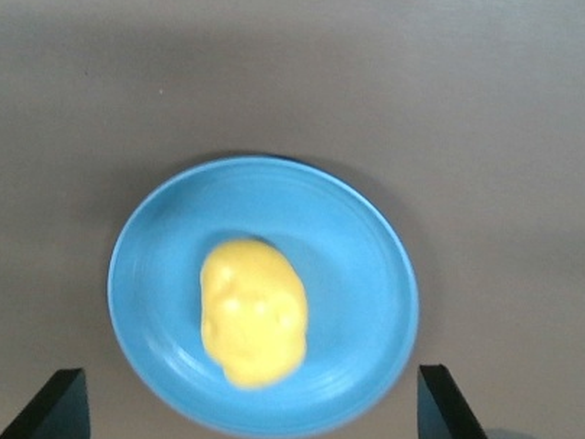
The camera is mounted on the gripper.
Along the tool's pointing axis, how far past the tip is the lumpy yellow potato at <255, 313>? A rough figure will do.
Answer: 0.16 m.
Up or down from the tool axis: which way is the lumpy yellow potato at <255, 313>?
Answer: Down.
